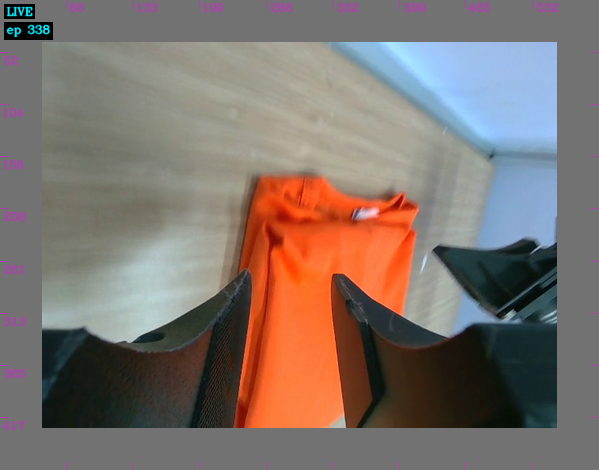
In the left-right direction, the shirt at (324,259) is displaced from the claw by 22 mm to the right.
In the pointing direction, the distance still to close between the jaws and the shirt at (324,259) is 58 mm.
